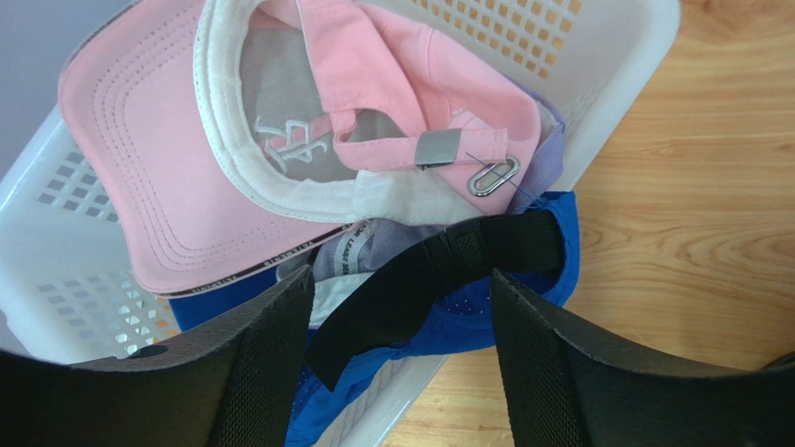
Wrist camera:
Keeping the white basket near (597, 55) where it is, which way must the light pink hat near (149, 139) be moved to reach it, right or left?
right

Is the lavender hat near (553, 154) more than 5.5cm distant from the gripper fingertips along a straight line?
yes

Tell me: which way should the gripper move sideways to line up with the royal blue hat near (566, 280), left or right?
right

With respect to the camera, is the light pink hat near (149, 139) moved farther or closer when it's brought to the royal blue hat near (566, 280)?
closer

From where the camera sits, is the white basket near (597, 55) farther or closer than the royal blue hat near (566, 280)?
farther

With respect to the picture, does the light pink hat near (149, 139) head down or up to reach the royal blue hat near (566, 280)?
down

